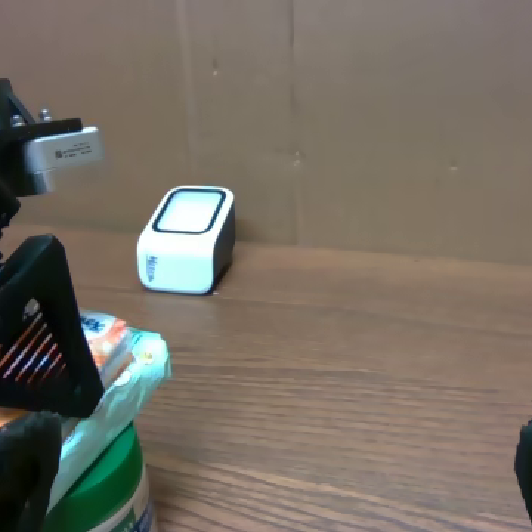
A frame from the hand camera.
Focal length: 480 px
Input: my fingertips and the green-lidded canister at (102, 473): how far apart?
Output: About 15.3 centimeters from the green-lidded canister at (102, 473).
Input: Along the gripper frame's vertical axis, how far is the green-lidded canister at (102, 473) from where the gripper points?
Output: It's 10.0 centimeters down in the gripper's frame.
